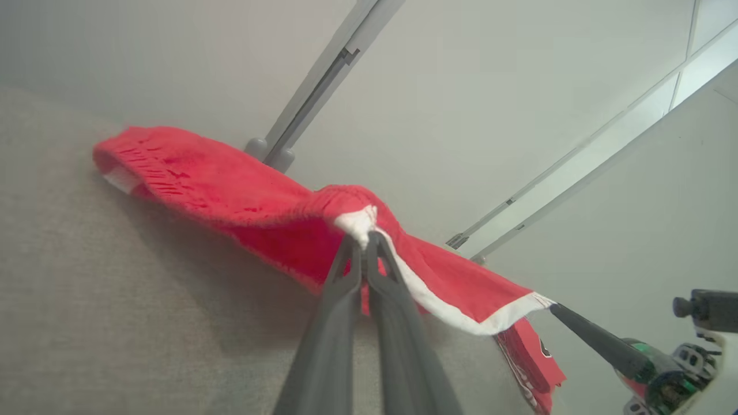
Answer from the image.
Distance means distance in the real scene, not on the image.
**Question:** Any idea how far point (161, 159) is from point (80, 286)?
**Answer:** 7.9 centimetres.

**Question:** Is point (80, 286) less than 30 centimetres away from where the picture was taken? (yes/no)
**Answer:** Yes.

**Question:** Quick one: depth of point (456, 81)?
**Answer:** 69.0 centimetres.

